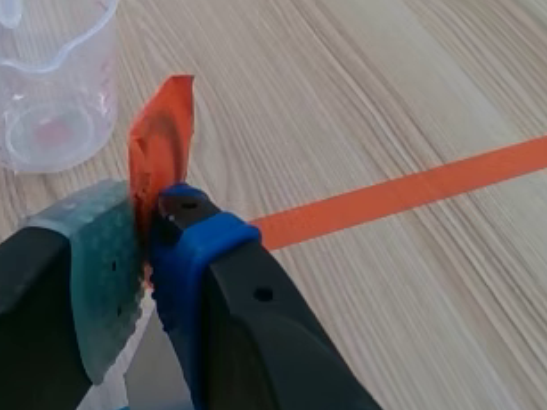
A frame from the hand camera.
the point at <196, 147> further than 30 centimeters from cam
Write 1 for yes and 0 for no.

1

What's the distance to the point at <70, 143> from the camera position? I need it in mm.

Approximately 340 millimeters.

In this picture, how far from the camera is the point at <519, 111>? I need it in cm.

40.2 centimeters from the camera.

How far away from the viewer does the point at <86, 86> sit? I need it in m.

I'd say 0.313 meters.

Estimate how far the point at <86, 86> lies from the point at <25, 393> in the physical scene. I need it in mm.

Roughly 242 millimeters in a straight line.

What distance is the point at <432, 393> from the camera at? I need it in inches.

It's roughly 11.6 inches from the lens.

